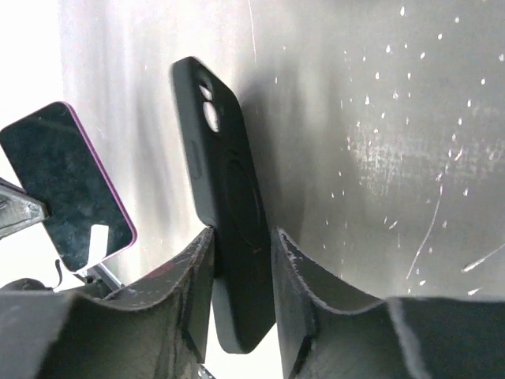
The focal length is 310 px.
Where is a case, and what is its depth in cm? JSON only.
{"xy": [224, 213], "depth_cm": 15.2}
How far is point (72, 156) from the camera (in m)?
0.271
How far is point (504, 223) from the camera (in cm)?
11.3
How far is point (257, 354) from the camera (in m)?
0.229
